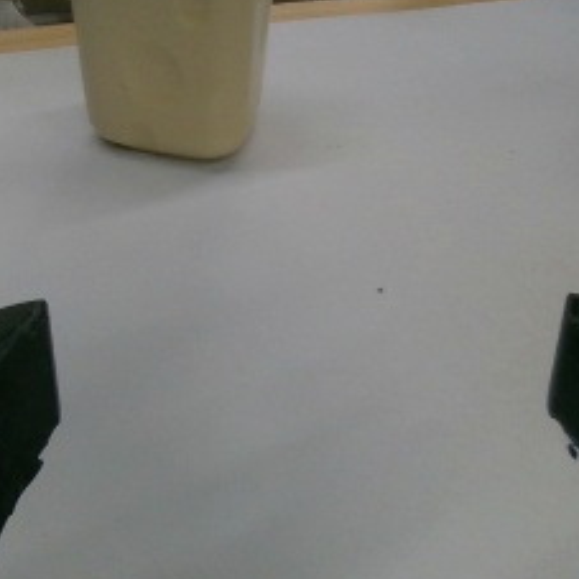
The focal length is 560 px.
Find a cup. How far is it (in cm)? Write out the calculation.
Position in the image: (172, 65)
Opposite edges: (82, 71), (261, 71)
Size in pixels = 261 - 82 = 179 px
True size ≈ 8.4 cm
Depth = focal length × true size / size in pixels = 560 × 8.4 / 179 = 26.3 cm
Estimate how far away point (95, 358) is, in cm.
19.6
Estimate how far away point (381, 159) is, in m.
0.30
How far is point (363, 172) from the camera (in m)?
0.29
